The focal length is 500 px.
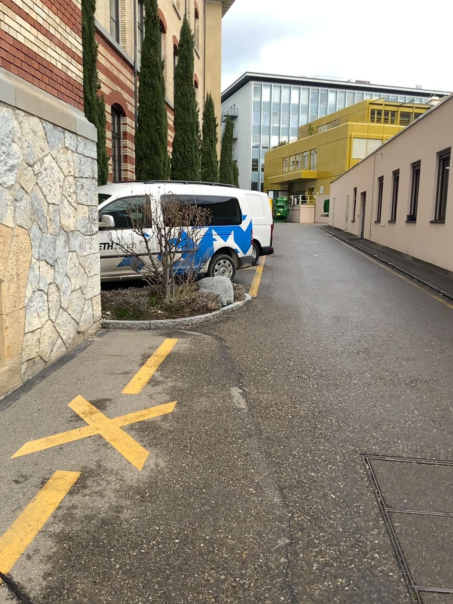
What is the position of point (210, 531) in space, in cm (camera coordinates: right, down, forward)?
(-7, 112, 238)

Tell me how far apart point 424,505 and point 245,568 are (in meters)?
1.11

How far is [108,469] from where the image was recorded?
2873 millimetres

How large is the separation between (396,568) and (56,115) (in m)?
4.36

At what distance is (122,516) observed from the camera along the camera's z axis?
8.06ft

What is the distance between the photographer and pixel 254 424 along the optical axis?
3.56m

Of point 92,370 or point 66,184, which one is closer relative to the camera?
point 92,370

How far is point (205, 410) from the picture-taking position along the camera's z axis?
3742mm

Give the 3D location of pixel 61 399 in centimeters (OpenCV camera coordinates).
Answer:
(-126, 79, 385)

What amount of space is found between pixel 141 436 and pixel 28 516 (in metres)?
0.97

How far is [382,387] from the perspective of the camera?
14.1ft

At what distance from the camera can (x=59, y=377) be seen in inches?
169

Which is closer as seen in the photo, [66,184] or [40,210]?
[40,210]

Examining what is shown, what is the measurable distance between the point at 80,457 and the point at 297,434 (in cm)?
143

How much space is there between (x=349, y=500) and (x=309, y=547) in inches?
18.3

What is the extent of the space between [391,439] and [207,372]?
1.73m

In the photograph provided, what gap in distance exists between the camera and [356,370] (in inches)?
185

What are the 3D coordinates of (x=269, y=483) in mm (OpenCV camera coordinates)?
(243, 1054, 2807)

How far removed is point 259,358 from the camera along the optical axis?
4984 millimetres

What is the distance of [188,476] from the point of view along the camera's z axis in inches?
112
